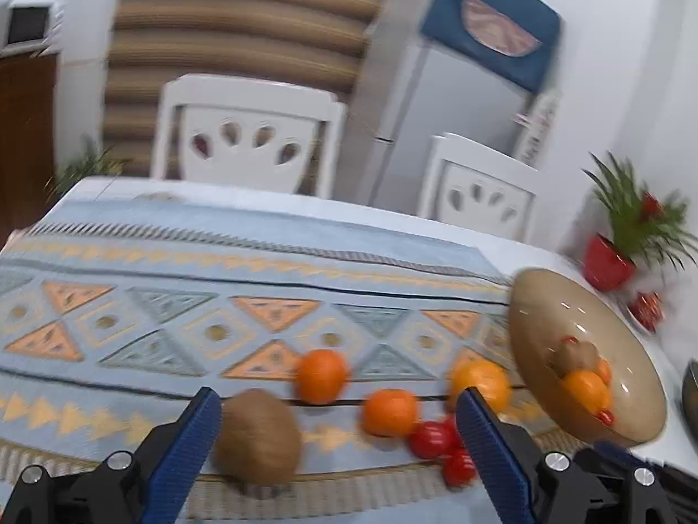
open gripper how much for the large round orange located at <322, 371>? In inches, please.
Around 1.4 inches
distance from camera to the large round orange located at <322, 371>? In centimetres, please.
Around 24.0 centimetres
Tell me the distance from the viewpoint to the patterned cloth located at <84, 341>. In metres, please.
Around 0.224 metres
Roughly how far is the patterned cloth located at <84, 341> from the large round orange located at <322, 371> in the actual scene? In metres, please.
Around 0.197 metres
